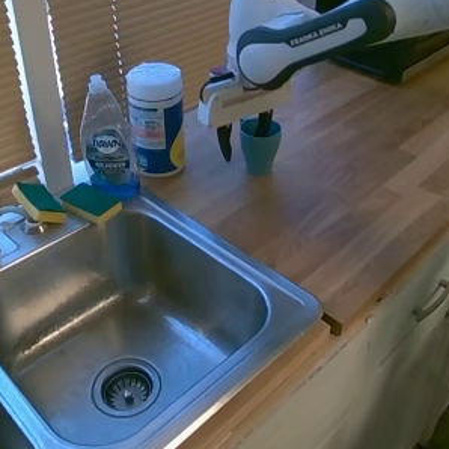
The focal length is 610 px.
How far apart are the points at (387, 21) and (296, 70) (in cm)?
15.1
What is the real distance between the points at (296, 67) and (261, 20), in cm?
14.5
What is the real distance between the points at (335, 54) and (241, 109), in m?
0.286
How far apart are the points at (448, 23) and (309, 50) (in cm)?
18.5
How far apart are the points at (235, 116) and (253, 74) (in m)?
0.195
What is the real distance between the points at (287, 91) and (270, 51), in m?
0.265
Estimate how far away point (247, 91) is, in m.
1.083
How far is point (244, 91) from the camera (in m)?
1.085
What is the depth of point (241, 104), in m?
1.101
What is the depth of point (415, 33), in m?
0.825
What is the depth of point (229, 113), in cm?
109.5
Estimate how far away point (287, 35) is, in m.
0.878
